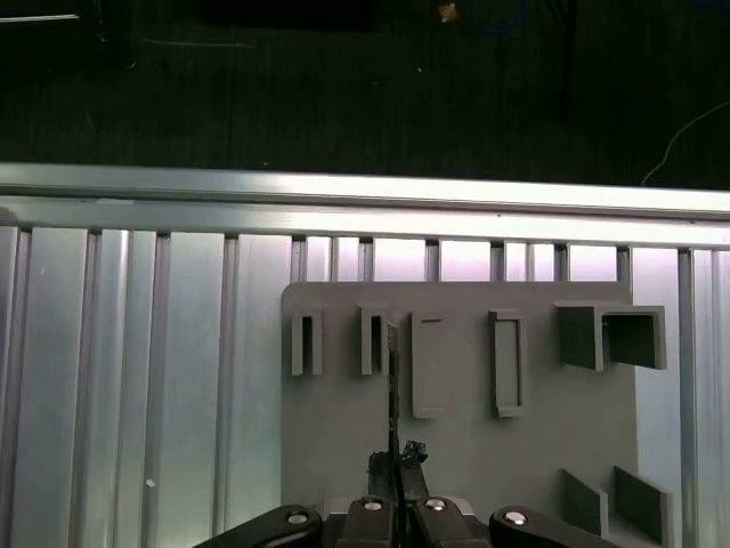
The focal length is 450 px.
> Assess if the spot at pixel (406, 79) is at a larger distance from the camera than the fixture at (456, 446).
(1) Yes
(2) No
1
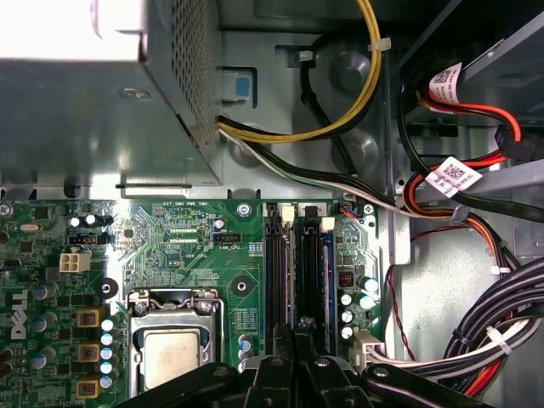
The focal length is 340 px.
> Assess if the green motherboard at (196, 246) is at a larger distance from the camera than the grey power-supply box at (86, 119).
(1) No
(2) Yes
2
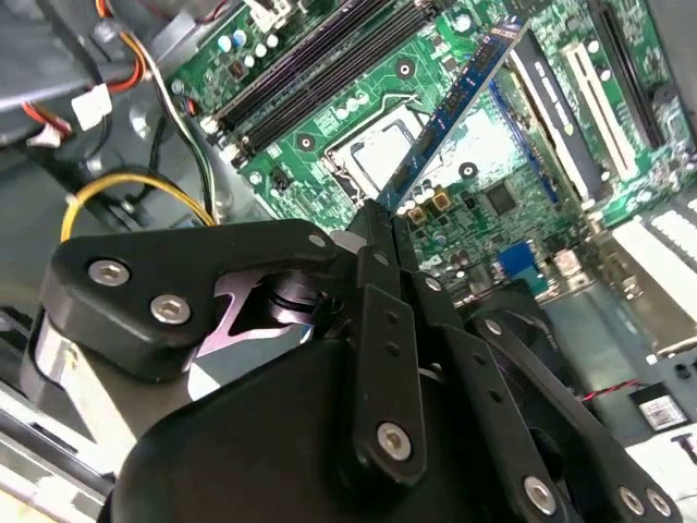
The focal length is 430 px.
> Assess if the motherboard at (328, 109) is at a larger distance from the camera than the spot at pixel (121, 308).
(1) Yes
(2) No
1
